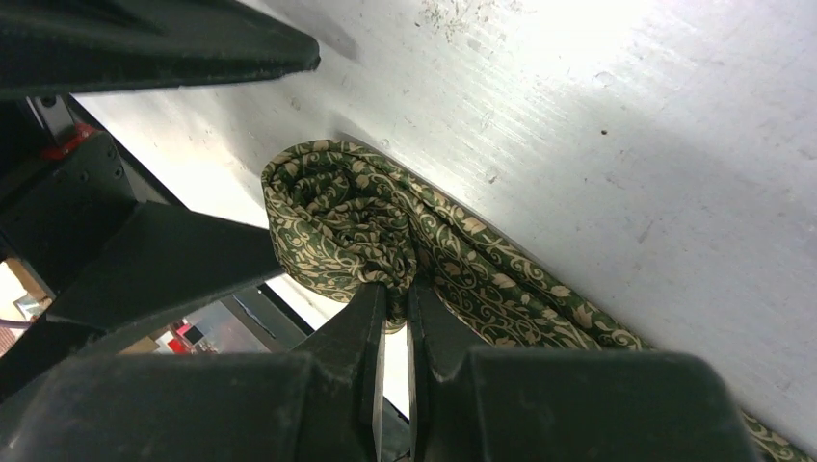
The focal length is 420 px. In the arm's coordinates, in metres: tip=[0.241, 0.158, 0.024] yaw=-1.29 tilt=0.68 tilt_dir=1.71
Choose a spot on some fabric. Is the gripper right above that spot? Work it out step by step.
Fabric: at (364, 225)
Spot straight below the gripper: (421, 257)
Offset right in the image ≈ -0.014 m
Offset up in the image ≈ 0.021 m
Image right, in the arm's axes = (cos(yaw), sin(yaw)) = (cos(-1.29), sin(-1.29)) = (0.277, -0.961)
Image up, in the arm's axes = (-sin(yaw), cos(yaw)) = (0.961, 0.277)
Move = offset right × image right + offset up × image up = -0.014 × (0.277, -0.961) + 0.021 × (0.961, 0.277) = (0.016, 0.019) m
New position = tip + move = (0.241, 0.158) + (0.016, 0.019) = (0.257, 0.177) m
Length of the move = √(0.016² + 0.019²) = 0.025 m
Lined up (within 0.02 m)? 0.025 ≥ 0.02, so no
